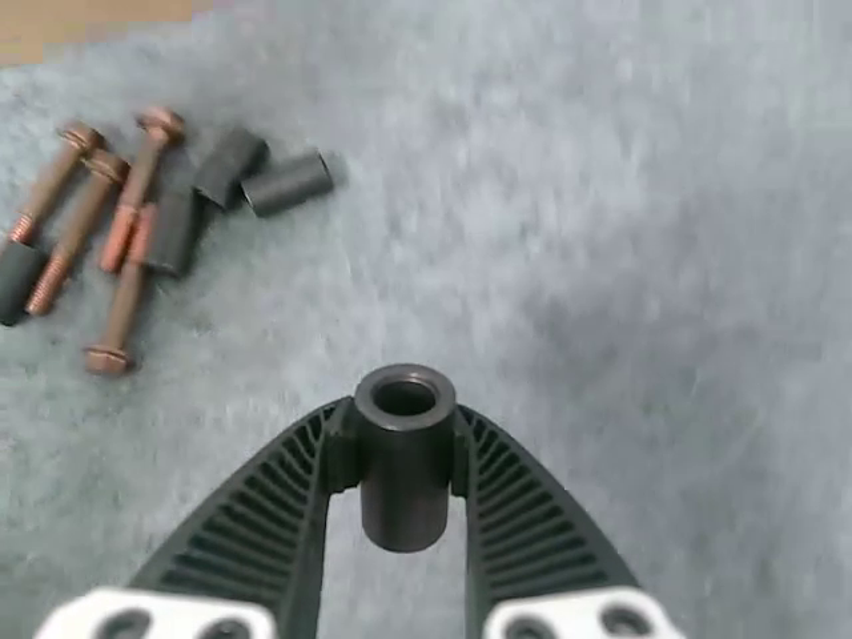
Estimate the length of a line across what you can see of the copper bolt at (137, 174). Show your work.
Real span ≈ 6.4 cm
Edges: (104, 245), (167, 111)
Span in pixels = √((167 − 104)² + (245 − 111)²) = 148 px
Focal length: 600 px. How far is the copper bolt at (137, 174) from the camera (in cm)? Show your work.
Distance = focal length × real span ÷ span in pixels = 600 × 6.4 ÷ 148 = 25.9 cm
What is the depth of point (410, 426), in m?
0.11
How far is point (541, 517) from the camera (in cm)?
9.6
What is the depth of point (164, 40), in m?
0.29
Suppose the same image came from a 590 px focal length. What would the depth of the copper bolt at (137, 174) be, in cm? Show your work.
Distance = focal length × real span ÷ span in pixels = 590 × 6.4 ÷ 148 = 25.5 cm
